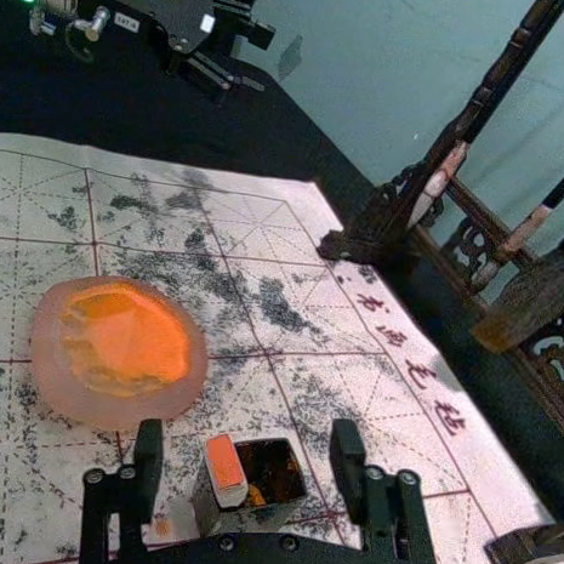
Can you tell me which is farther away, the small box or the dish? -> The dish
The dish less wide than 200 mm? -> Yes
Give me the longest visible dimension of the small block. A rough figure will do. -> 26 mm
